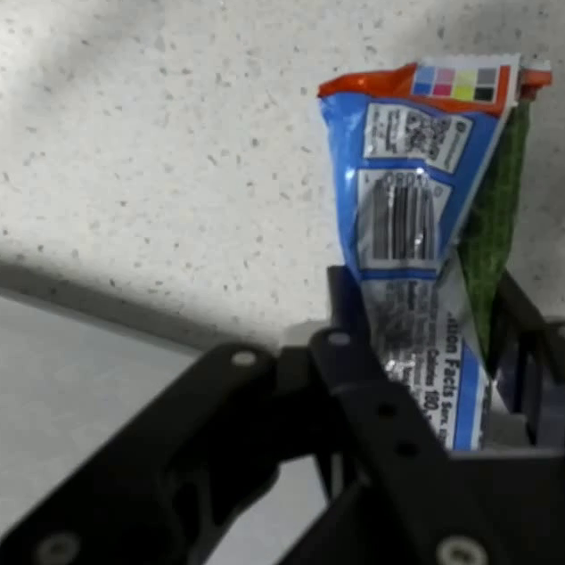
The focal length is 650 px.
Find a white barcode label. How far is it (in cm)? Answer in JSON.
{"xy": [405, 134], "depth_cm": 14.1}
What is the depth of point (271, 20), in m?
0.19
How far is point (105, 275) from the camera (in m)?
0.22
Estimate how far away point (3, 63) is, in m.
0.19
